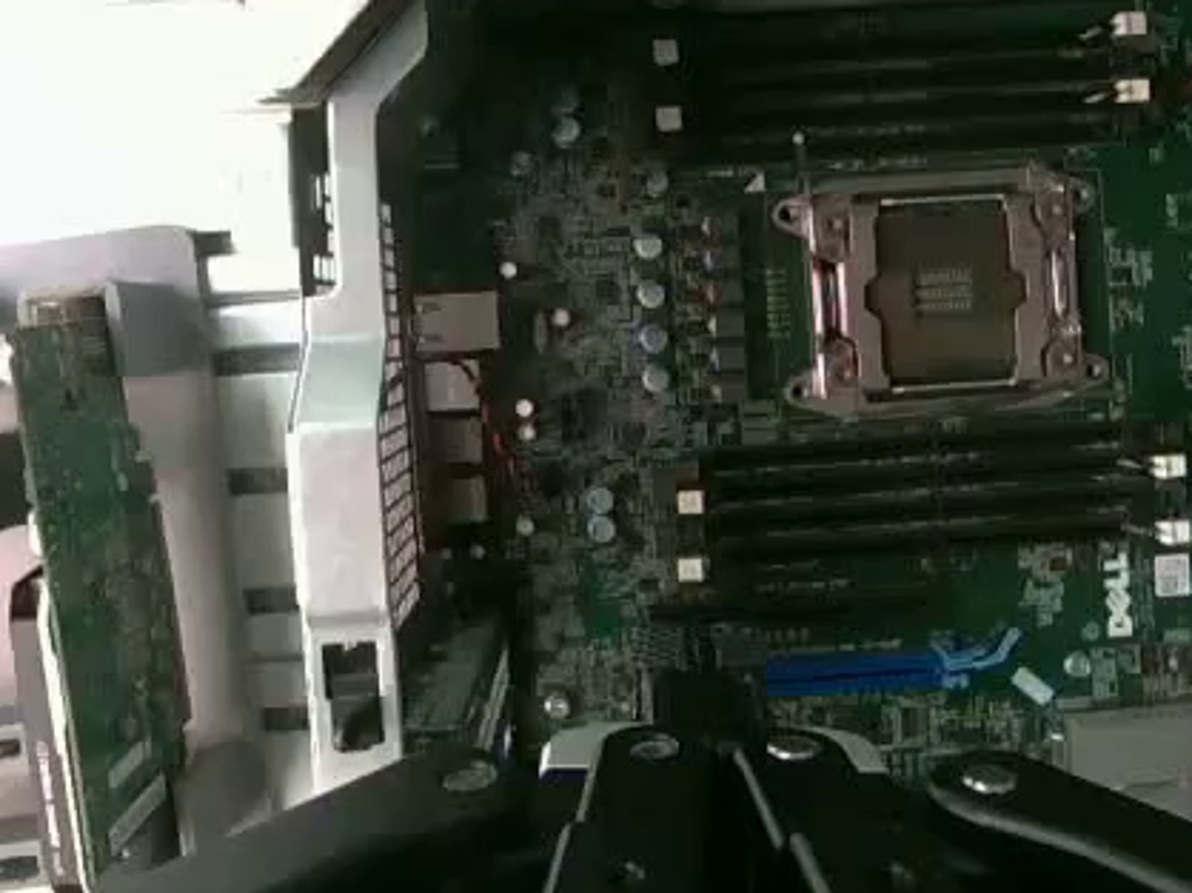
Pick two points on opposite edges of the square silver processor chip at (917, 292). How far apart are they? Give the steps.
Real span ≈ 8.3 cm
Edges: (812, 302), (1076, 279)
Span in pixels = √((1076 - 812)² + (302 - 279)²) = 265 px
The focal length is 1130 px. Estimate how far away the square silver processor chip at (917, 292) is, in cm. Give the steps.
Distance = focal length · real span / span in pixels = 1130 · 8.3 / 265 = 35.4 cm
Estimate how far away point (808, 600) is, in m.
0.35
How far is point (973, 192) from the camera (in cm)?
35.2
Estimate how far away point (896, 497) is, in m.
0.35
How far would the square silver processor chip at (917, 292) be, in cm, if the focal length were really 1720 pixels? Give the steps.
Distance = focal length · real span / span in pixels = 1720 · 8.3 / 265 = 53.9 cm
